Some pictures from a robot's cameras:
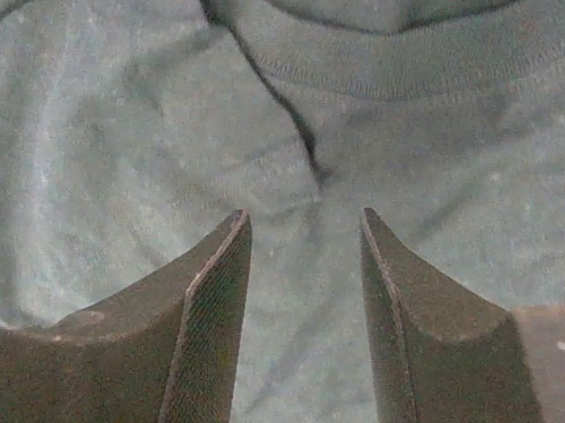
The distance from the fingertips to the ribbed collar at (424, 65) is 62mm.
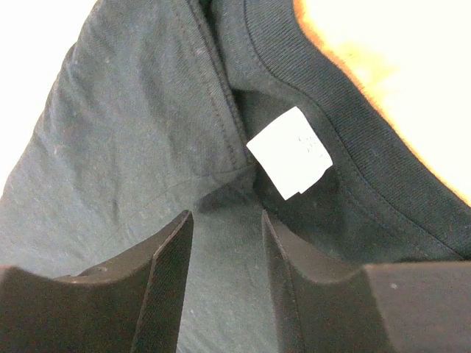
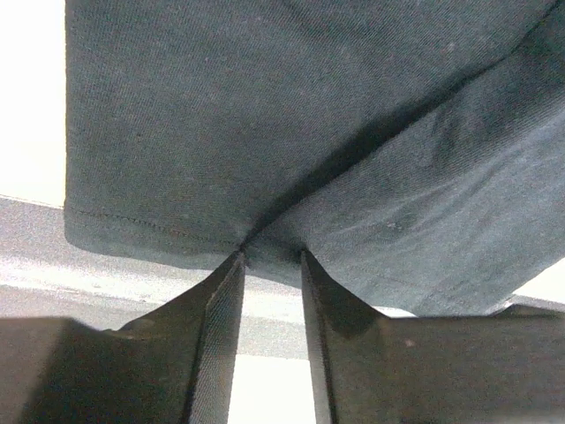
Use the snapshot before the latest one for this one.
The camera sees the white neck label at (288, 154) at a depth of 126mm.
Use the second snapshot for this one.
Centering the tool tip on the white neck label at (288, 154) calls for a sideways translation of 28mm to the right.
